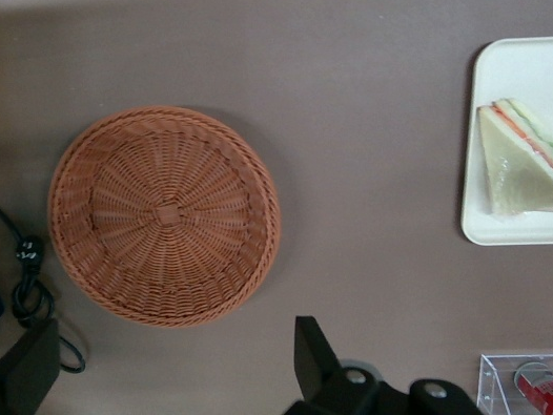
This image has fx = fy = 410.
Judging by the image, which way, down or up, should the wicker basket @ (x=165, y=205) go to reach the tray @ (x=523, y=68)? -> up
Is the sandwich down or up from the tray @ (x=523, y=68) as it appears in the image? -> down
Where the wicker basket @ (x=165, y=205) is the reference, is the tray @ (x=523, y=68) right or left of it in the photo? -> right
The wicker basket @ (x=165, y=205): which way does the sandwich have to move to get there, right or left? -> left
Is a gripper opening of 13 cm wide enough to fit around the wicker basket @ (x=165, y=205)? -> no
